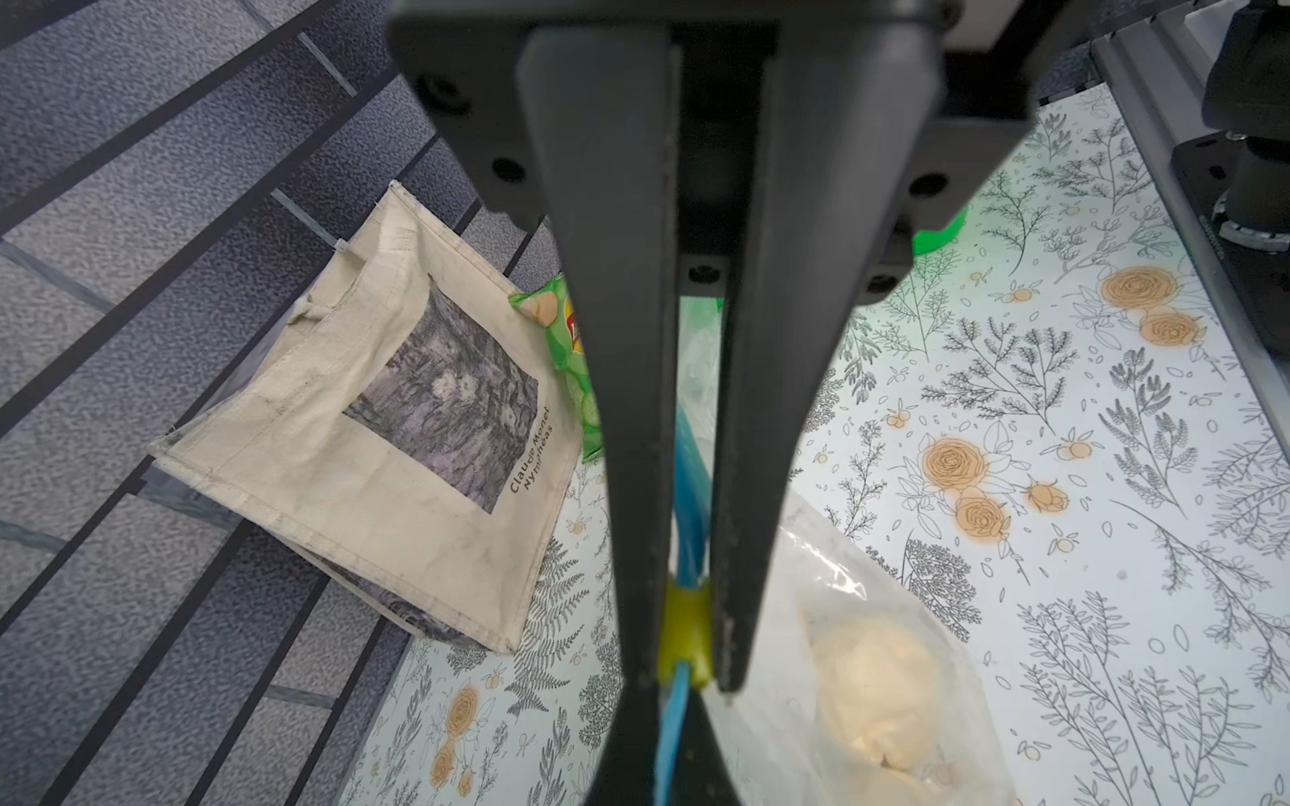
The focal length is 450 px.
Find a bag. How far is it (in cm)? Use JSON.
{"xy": [396, 440], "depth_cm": 38.1}
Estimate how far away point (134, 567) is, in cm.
39.6
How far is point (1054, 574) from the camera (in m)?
0.268
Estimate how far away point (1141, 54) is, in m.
0.444
